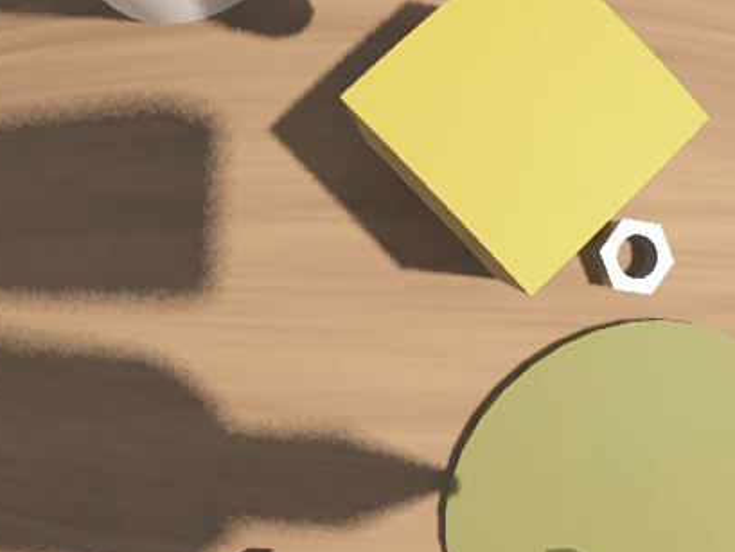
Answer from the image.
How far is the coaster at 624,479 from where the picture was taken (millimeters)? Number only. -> 134
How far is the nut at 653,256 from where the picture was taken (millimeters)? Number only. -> 130
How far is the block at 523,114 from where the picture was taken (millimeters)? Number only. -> 92
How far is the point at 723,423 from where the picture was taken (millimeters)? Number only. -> 131
